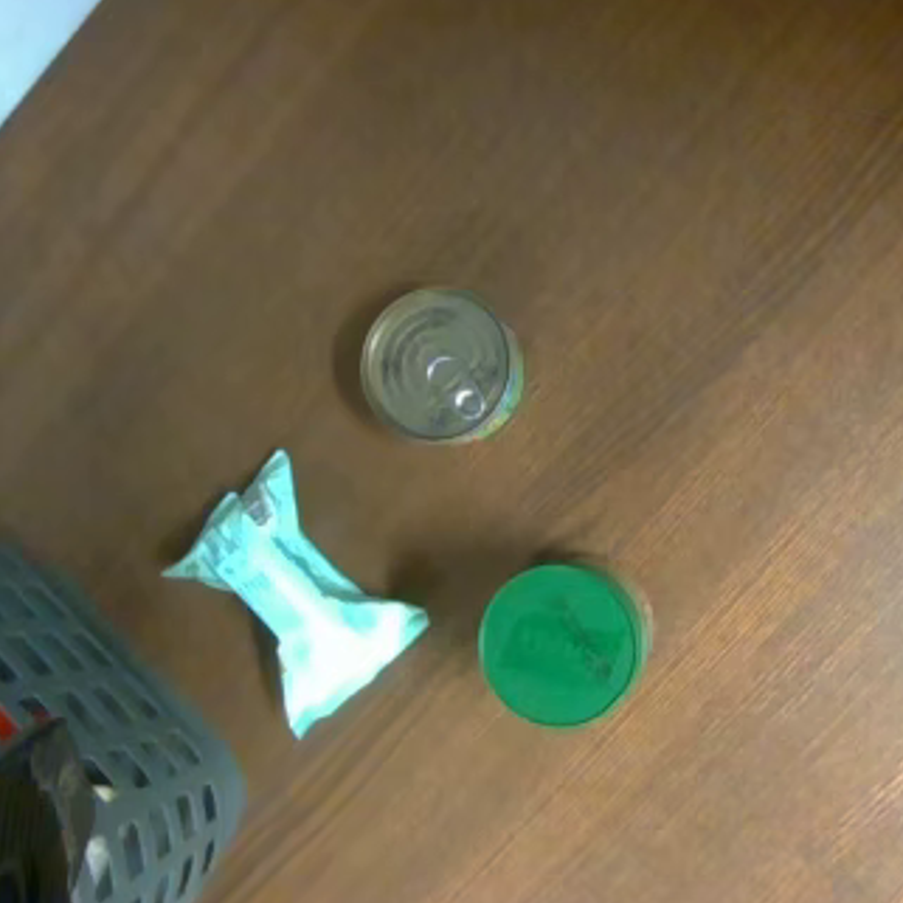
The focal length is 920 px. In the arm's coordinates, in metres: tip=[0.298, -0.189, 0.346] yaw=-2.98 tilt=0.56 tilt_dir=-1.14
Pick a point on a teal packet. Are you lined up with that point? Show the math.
Teal packet: at (347, 631)
Going straight down, the gripper lands at: (680, 584)
Gap right in the picture ≈ -0.156 m
Gap up in the picture ≈ -0.022 m
Picture right, in the arm's axes = (cos(yaw), sin(yaw)) = (cos(-2.98), sin(-2.98)) = (-0.987, -0.161)
Picture up, in the arm's axes = (-sin(yaw), cos(yaw)) = (0.161, -0.987)
Move = gap right × picture right + gap up × picture up = -0.156 × (-0.987, -0.161) + (-0.022) × (0.161, -0.987) = (0.150, 0.047) m
New position = tip + move = (0.298, -0.189) + (0.150, 0.047) = (0.448, -0.142) m
Distance to move = √(0.150² + 0.047²) = 0.157 m
Lined up (within 0.02 m)? 0.157 ≥ 0.02, so no
